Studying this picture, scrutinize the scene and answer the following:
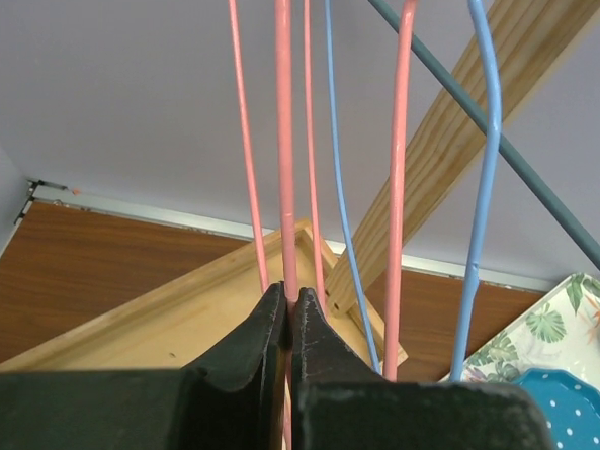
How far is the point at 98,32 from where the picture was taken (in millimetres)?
384

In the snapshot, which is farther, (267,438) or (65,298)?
(65,298)

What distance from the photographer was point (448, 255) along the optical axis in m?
0.63

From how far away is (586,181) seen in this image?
468mm

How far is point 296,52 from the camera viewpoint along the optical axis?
378 mm

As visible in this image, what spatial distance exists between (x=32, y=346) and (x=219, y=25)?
16.64 inches

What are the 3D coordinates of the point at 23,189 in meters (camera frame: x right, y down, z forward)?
(-0.402, -0.051, 0.585)

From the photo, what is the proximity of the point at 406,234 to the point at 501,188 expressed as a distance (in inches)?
8.93

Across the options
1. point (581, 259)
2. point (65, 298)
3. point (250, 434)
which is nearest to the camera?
point (250, 434)

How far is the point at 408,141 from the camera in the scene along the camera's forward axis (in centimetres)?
44.2

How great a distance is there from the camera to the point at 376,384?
0.03 meters

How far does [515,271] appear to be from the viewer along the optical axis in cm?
65.9

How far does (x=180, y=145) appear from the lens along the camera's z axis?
0.50 metres

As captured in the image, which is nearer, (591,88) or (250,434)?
(250,434)

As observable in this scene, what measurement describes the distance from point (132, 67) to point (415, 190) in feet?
1.03

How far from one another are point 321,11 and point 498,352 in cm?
50.9

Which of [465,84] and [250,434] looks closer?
[250,434]

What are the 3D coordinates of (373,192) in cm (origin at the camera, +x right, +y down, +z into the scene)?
(10.1, -4.4, 53.5)

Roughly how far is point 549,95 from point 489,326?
353mm

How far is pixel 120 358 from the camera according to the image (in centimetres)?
47.4

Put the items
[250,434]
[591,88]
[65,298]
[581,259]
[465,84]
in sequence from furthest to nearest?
[581,259] → [65,298] → [591,88] → [465,84] → [250,434]

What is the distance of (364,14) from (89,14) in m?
0.25

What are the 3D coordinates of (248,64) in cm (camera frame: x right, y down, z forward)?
(-5.1, -15.9, 39.2)
